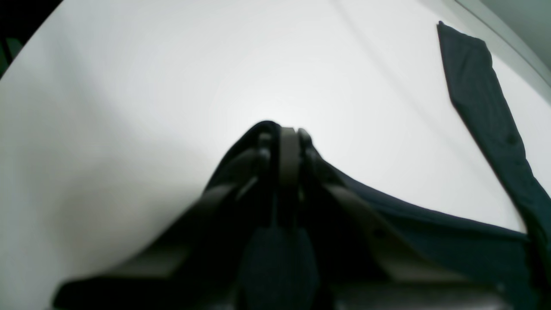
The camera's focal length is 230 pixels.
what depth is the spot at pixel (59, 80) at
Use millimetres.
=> roughly 170 mm
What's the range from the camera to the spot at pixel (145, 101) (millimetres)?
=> roughly 186 mm
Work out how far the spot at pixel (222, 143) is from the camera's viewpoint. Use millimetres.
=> roughly 195 mm
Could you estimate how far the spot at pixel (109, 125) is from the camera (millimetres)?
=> roughly 172 mm
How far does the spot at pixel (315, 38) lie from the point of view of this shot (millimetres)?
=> roughly 270 mm
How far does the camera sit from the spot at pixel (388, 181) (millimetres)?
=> roughly 236 mm
